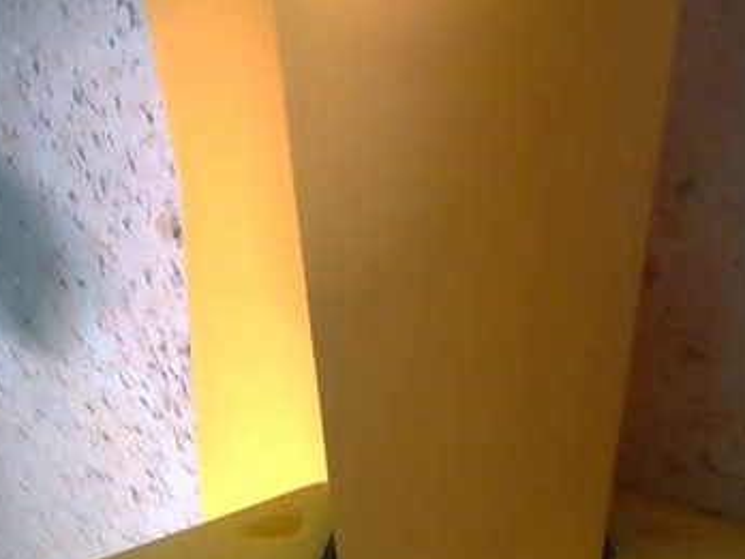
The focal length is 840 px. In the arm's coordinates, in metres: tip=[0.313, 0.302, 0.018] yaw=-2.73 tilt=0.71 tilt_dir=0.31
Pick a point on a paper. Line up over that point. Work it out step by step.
Paper: at (469, 118)
Spot straight below the gripper: (511, 482)
Gap right in the image ~ 0.013 m, after correcting for the viewing angle (in raw pixels, the point is left of the landing spot)
Gap up in the image ~ 0.052 m
Image right, in the arm's axes = (cos(yaw), sin(yaw)) = (cos(-2.73), sin(-2.73)) = (-0.916, -0.400)
Image up, in the arm's axes = (-sin(yaw), cos(yaw)) = (0.400, -0.916)
Move = gap right * image right + gap up * image up = 0.013 * (-0.916, -0.400) + 0.052 * (0.400, -0.916) = (0.009, -0.053) m
Goal = tip + move = (0.313, 0.302) + (0.009, -0.053) = (0.322, 0.249) m
Distance to move = sqrt(0.009**2 + (-0.053)**2) = 0.054 m
Lined up before the move (within 0.02 m)? 0.054 >= 0.02, so no
